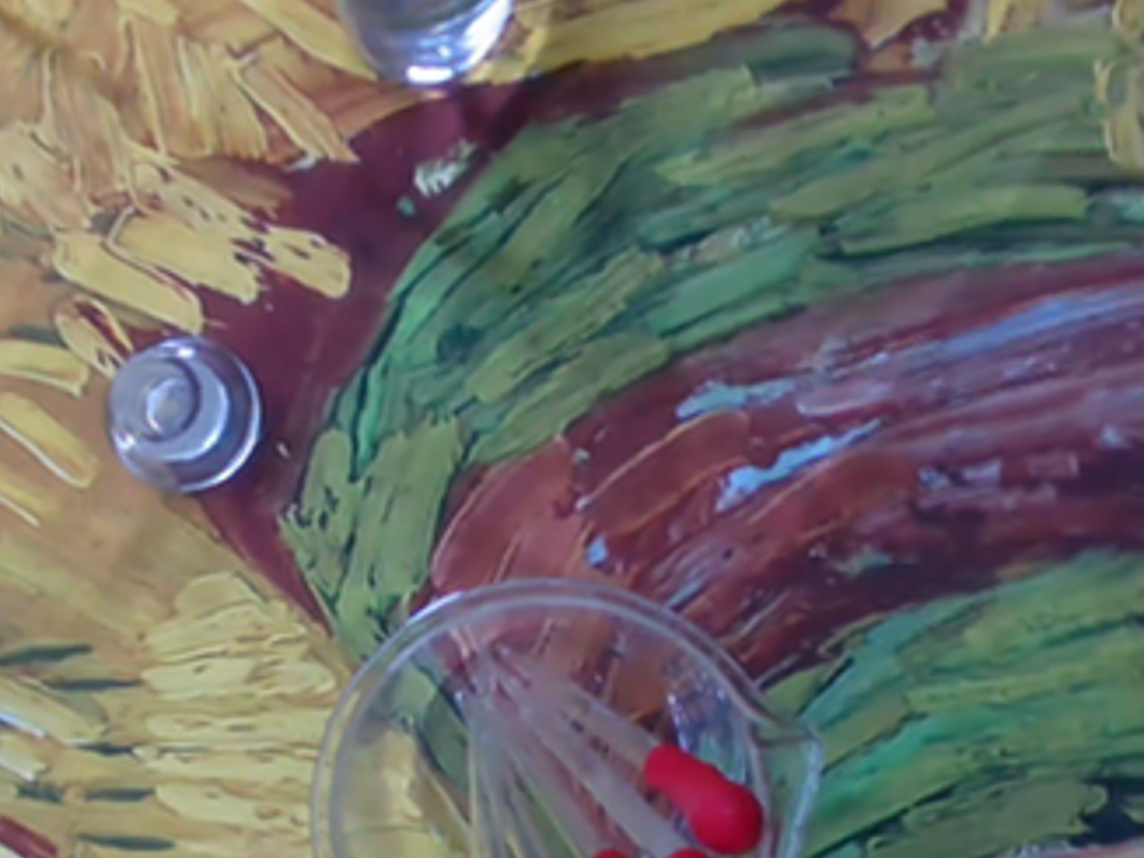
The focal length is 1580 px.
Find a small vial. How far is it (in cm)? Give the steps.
Pixel: (187, 397)
Edge pixels: (185, 337), (185, 492)
Apparent span = 492 - 337 = 155 px
Actual span ≈ 3.8 cm
Distance from the camera = focal length × actual span / apparent span = 1580 × 3.8 / 155 = 38.7 cm
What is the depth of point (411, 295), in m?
0.388
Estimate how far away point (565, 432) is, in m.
0.388
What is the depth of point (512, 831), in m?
0.355
